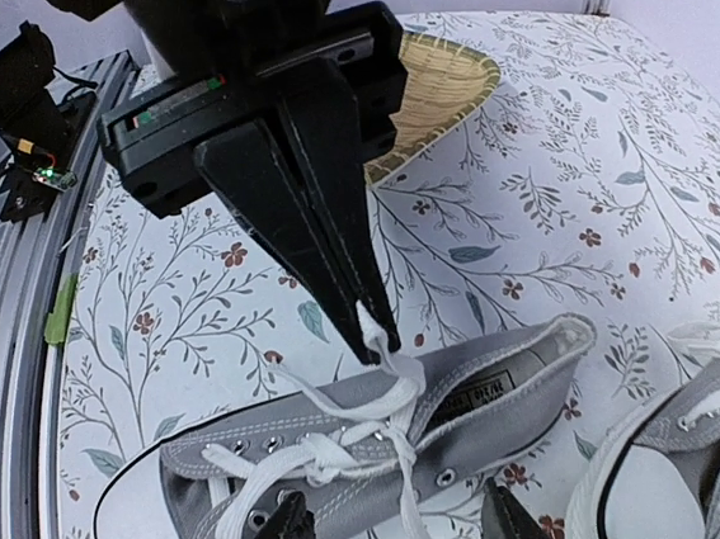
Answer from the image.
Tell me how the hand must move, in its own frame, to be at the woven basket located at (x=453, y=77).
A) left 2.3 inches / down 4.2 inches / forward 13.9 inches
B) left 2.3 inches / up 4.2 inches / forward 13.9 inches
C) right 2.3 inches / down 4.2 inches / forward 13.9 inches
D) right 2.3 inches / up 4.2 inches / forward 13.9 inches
D
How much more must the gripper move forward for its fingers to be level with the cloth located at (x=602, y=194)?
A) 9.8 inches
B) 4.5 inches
A
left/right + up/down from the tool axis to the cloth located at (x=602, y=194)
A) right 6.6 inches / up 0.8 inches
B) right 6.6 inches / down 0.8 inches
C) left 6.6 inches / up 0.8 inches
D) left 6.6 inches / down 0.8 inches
A
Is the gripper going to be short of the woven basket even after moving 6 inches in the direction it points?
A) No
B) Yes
B
